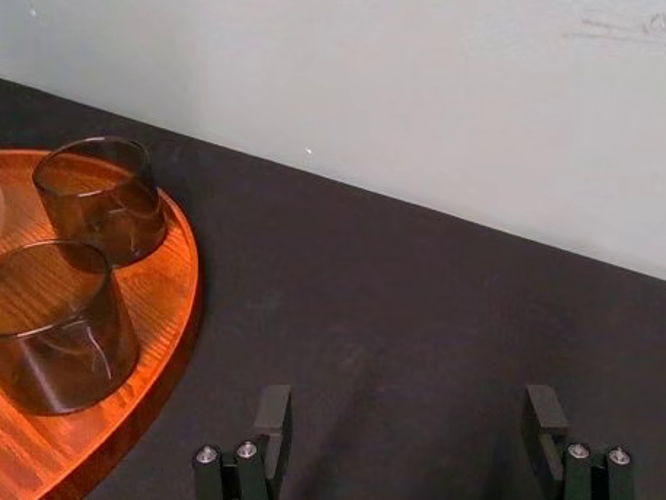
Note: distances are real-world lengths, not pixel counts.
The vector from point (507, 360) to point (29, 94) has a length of 21.5 inches.
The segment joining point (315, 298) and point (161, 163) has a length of 8.4 inches.
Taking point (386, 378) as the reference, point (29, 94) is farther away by 11.6 inches.
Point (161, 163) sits 19.4 inches from the camera.
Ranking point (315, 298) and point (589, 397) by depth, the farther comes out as point (315, 298).
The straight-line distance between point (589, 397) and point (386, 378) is 4.3 inches.
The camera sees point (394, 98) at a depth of 16.0 inches.
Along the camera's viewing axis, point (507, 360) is 12.5 inches out.
